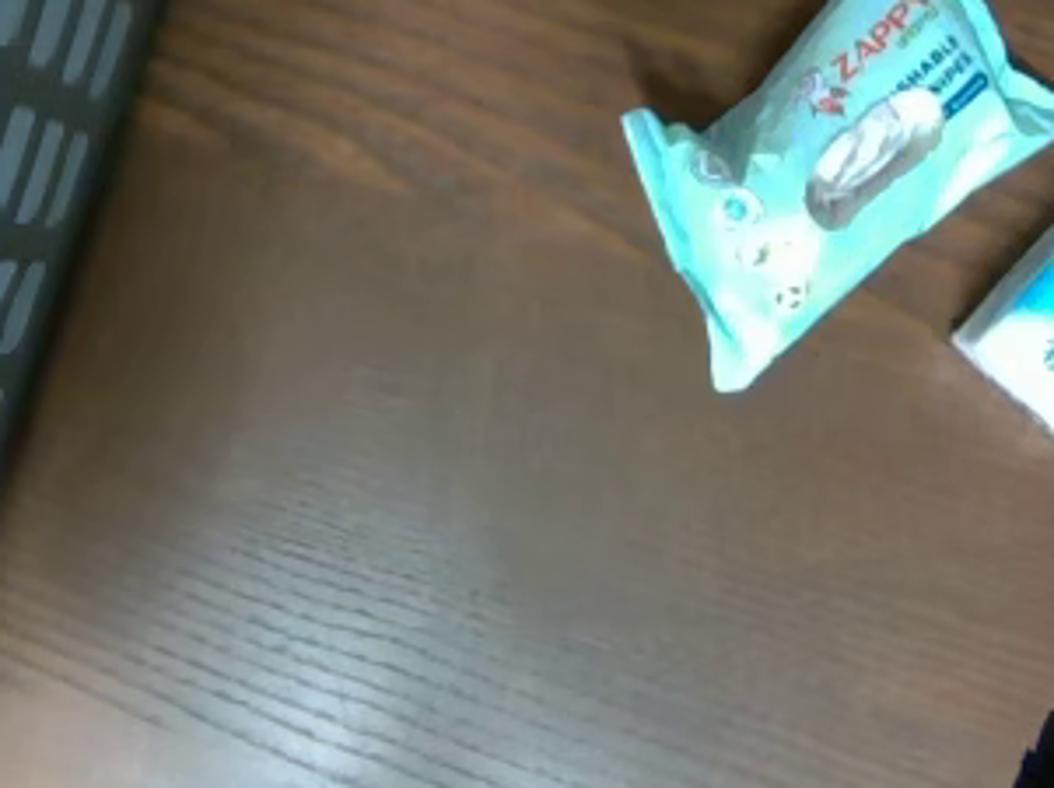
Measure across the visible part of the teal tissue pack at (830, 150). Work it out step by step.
Actual size ≈ 10.3 cm
Edges: (674, 258), (1001, 34)
Size in pixels = sqrt((1001 - 674)^2 + (258 - 34)^2) = 396 px
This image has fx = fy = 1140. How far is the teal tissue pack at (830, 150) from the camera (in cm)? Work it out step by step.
Distance = focal length * actual size / size in pixels = 1140 * 10.3 / 396 = 29.7 cm
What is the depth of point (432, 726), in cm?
35.0
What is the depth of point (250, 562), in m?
0.35
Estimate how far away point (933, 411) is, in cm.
33.5
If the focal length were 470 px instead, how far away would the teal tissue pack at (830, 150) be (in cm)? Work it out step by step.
Distance = focal length * actual size / size in pixels = 470 * 10.3 / 396 = 12.2 cm
